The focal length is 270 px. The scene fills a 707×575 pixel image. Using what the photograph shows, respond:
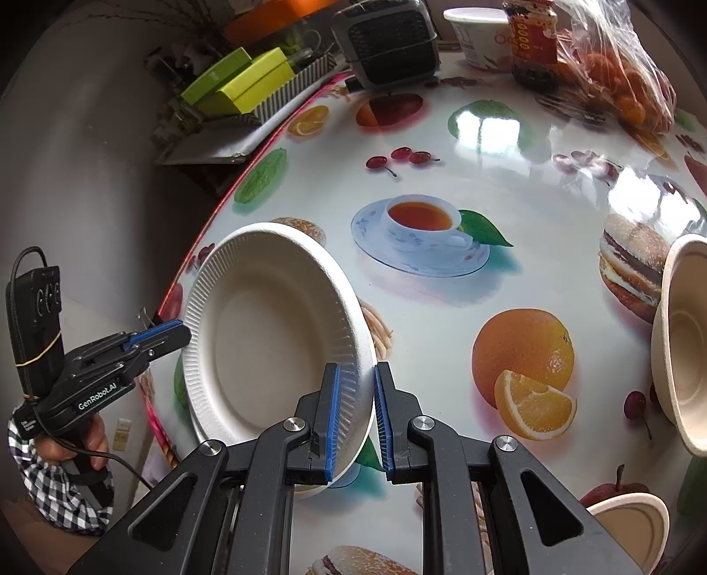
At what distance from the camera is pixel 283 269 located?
157 millimetres

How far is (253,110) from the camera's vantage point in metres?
0.37

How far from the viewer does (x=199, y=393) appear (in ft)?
0.61

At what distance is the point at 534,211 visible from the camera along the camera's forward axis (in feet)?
0.52

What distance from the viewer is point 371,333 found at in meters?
0.18

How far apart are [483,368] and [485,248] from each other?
0.08m

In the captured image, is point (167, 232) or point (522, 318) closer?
point (522, 318)

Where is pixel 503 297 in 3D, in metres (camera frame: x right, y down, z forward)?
(0.093, -0.002, 0.150)

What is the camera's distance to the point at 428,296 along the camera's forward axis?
0.17m

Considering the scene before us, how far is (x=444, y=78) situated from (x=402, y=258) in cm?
28.7

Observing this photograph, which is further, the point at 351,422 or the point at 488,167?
the point at 488,167

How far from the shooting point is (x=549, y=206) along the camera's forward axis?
0.15 meters

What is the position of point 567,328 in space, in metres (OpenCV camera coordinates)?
(0.129, 0.016, 0.126)

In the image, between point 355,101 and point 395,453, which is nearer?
point 395,453

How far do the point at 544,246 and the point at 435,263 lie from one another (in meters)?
0.08

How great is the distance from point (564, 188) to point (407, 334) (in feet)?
0.56

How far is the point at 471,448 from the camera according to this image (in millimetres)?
71

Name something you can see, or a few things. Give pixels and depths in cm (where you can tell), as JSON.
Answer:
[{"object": "white paper plate", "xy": [269, 335], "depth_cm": 16.5}, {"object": "table", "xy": [552, 220], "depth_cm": 15.0}, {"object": "white tub", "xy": [481, 35]}]
